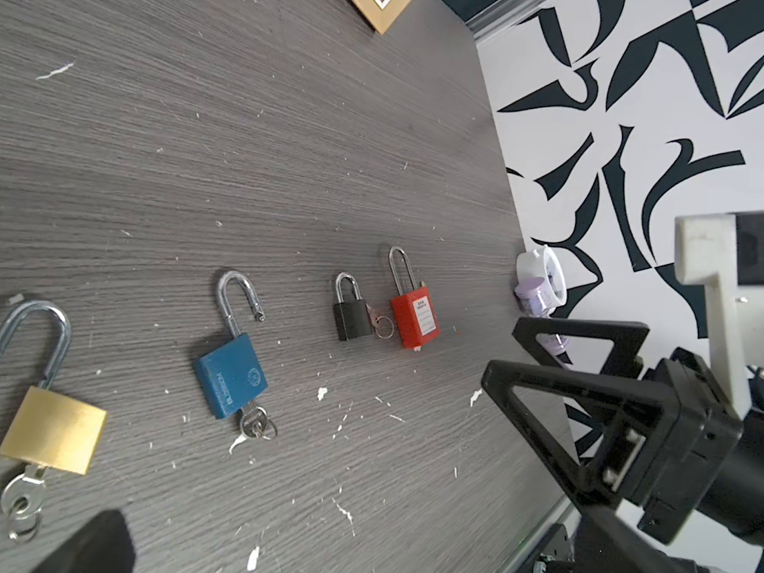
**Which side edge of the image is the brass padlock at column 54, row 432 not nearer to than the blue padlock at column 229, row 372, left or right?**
right

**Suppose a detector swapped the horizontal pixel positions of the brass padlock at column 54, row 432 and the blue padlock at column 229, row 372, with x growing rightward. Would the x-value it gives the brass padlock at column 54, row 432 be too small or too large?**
too large

